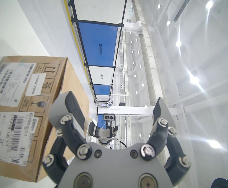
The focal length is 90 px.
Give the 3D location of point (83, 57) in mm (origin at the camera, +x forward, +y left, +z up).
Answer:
(2935, 1142, 1288)

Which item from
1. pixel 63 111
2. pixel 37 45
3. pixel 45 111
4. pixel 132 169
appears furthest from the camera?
pixel 37 45

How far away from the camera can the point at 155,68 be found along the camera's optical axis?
6907 millimetres

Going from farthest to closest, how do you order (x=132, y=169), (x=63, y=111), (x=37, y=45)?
1. (x=37, y=45)
2. (x=63, y=111)
3. (x=132, y=169)

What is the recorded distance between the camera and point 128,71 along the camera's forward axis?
9484mm

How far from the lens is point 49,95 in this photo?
6.02 inches

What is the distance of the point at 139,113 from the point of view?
7.154m

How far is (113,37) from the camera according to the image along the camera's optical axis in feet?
7.482

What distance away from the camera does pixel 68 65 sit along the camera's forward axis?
183 millimetres

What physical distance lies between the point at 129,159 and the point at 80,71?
3117 millimetres

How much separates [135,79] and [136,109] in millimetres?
3568

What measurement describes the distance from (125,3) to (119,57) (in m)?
8.045

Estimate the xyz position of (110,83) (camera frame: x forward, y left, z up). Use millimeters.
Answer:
(4644, 287, 567)

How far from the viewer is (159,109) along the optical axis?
9.0 cm

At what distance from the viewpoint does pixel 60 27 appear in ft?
4.735

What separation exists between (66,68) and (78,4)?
2381mm

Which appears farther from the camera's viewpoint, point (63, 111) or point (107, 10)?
point (107, 10)

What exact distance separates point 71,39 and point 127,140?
8.597 meters

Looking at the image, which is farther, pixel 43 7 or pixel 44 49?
pixel 43 7

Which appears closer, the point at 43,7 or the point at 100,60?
the point at 43,7

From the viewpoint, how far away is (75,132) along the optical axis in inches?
2.91

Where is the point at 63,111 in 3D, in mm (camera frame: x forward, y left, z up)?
(81, 51, -17)

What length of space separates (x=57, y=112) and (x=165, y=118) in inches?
4.09
